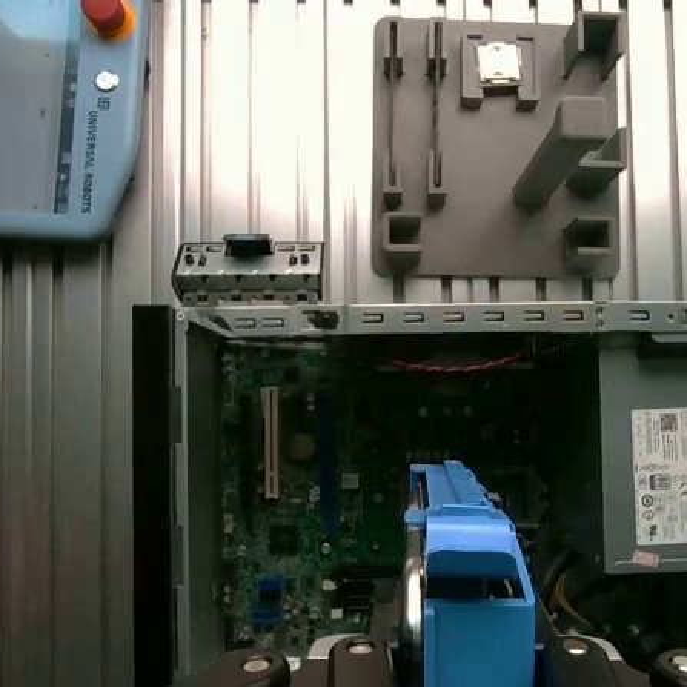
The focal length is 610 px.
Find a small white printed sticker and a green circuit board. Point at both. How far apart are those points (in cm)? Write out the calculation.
Small white printed sticker: pixel (669, 437), depth ≈ 34.9 cm
Green circuit board: pixel (328, 423), depth ≈ 47.6 cm
Gap across the image ≈ 21.5 cm
Depth gap = 47.6 − 34.9 = 12.7 cm
Distance = √(gap across the image² + depth gap²) = √(21.5² + 12.7²) = 25.0 cm
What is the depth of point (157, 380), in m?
0.320
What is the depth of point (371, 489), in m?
0.478
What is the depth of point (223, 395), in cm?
47.7
